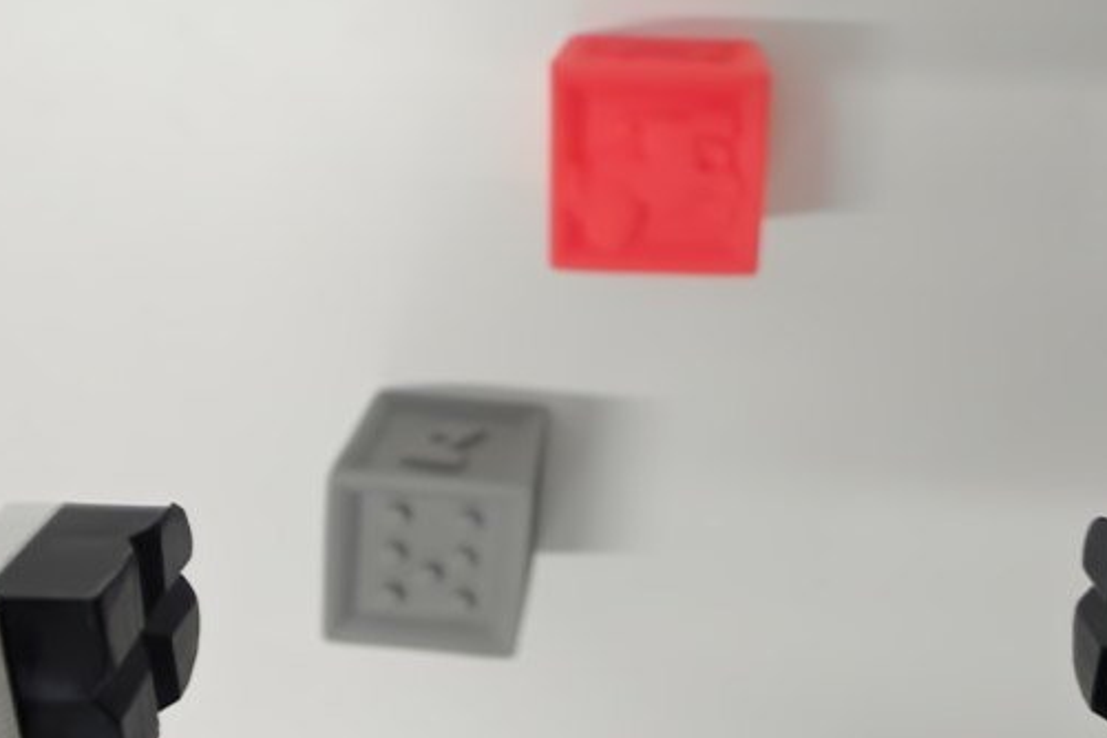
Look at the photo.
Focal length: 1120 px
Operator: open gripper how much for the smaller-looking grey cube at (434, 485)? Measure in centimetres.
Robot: 5.5 cm
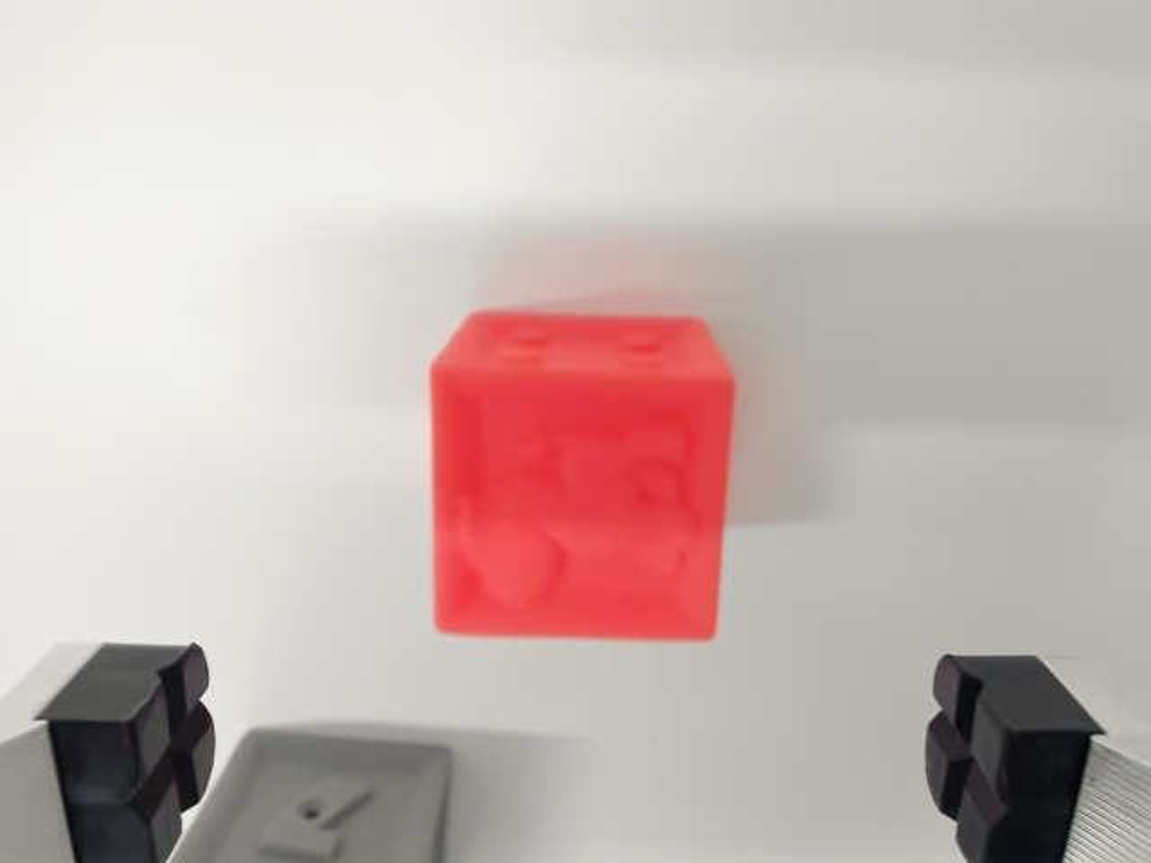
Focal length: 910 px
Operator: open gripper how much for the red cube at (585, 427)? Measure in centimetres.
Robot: 5.3 cm
